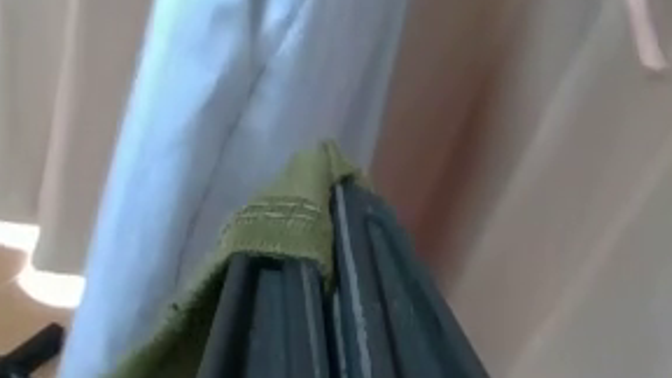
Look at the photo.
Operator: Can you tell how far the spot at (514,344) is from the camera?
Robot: ~81.7cm
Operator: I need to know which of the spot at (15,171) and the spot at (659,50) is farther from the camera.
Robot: the spot at (15,171)
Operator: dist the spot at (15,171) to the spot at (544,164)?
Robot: ~70.6cm
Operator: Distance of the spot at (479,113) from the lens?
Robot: ~71.6cm
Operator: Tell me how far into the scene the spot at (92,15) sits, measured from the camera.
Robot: ~82.6cm
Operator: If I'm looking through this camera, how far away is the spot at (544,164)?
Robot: ~71.3cm
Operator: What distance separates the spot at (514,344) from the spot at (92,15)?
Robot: ~57.9cm
